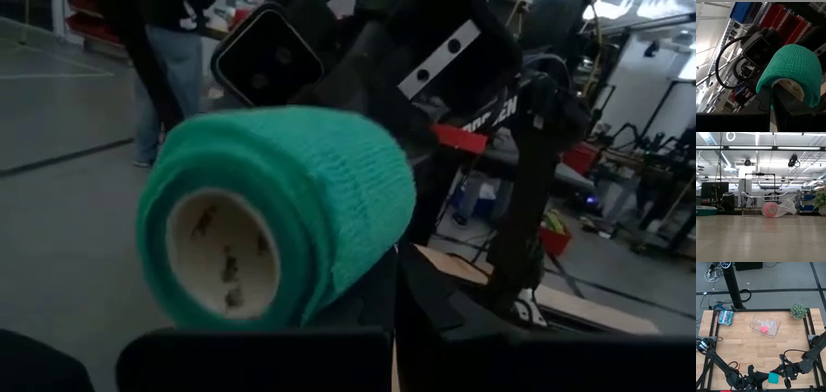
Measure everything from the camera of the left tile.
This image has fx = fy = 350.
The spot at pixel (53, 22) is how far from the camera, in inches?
167 in
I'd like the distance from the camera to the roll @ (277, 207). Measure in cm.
6 cm
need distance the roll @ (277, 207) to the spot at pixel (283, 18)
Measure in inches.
6 in
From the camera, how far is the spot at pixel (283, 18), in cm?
18 cm
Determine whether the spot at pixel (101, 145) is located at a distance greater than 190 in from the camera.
No
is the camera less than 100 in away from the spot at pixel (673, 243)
No
